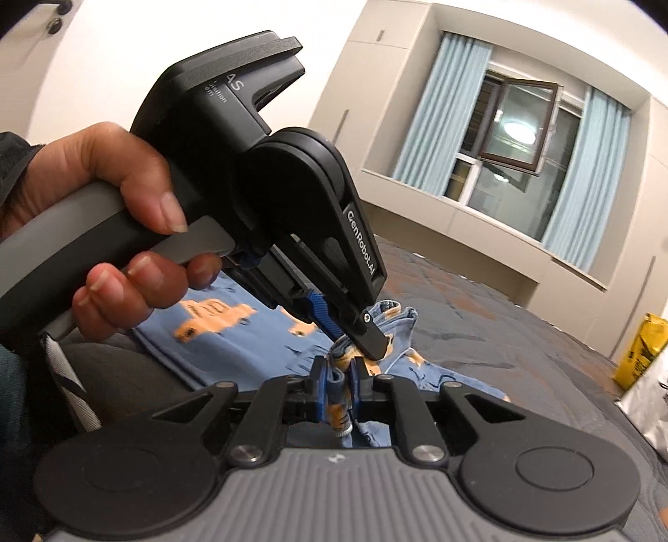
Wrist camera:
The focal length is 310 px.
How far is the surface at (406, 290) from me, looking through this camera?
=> The depth is 0.693 m.
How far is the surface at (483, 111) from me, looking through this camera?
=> The depth is 2.186 m.
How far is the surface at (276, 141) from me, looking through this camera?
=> The depth is 0.112 m.
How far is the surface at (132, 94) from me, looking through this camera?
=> The depth is 1.009 m.
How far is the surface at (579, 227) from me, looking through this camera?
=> The depth is 1.780 m.
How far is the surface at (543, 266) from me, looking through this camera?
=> The depth is 1.602 m.
